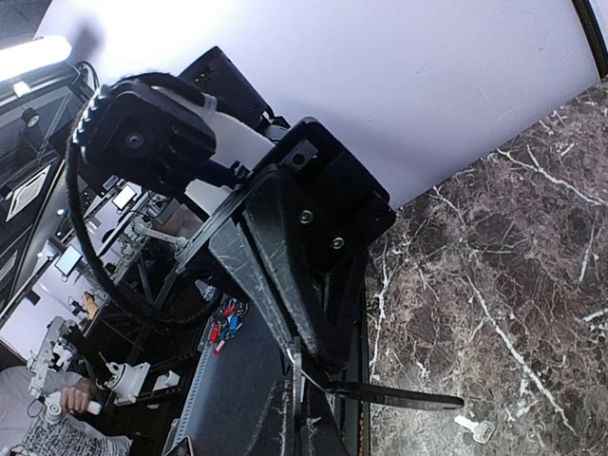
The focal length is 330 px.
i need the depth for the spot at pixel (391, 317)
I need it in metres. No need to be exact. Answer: roughly 0.5 meters
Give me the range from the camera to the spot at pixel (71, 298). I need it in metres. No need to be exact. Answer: roughly 3.0 meters
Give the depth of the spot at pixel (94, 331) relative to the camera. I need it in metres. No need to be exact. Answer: roughly 2.7 meters
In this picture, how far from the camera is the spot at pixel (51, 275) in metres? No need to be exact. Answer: roughly 2.8 meters
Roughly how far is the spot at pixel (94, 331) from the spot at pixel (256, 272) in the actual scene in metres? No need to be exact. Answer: roughly 3.4 meters
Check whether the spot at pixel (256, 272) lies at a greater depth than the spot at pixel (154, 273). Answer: nope
